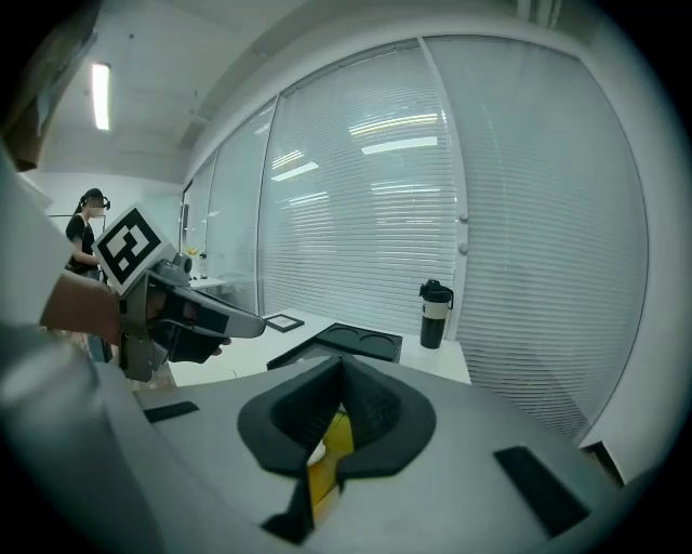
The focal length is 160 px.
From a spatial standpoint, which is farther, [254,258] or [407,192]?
[254,258]

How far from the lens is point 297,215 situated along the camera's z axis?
79.2 centimetres

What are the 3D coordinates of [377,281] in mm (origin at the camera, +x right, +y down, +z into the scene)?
(124, 30, 623)

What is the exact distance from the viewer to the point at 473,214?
44.7 centimetres

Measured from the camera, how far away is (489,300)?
439mm

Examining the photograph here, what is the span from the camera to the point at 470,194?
0.44m

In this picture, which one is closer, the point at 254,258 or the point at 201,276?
the point at 254,258

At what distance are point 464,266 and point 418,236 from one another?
0.605ft

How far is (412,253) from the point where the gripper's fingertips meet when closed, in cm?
52.7

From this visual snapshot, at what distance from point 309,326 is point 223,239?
121.1 cm

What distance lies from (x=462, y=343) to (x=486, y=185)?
556mm

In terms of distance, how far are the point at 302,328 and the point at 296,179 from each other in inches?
29.45

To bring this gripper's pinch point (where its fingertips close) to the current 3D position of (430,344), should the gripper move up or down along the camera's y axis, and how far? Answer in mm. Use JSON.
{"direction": "down", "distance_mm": 165}

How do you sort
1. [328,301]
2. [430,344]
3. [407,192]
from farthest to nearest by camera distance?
[328,301] > [407,192] > [430,344]

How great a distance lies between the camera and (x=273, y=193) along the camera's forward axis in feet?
2.88

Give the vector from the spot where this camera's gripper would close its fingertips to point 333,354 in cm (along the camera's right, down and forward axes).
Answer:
(-2.0, 12.1, 22.7)

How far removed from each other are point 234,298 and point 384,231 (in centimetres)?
126.6

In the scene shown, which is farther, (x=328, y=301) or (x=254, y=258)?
(x=254, y=258)

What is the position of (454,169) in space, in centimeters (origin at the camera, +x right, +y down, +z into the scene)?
(37.8, -36.5, 44.8)

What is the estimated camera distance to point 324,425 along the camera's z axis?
0.07 meters

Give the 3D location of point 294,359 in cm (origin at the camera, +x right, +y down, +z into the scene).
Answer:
(-10.5, 17.6, 30.5)

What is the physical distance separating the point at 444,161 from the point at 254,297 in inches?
48.56

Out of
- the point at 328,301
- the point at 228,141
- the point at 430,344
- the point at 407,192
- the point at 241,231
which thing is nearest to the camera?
the point at 430,344

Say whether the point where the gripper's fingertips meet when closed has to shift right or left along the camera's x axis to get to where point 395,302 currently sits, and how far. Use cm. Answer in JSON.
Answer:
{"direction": "right", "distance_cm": 19.3}

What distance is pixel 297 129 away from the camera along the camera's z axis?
30.27 inches

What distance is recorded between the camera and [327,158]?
689 mm

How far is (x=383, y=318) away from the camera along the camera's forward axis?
0.62 m
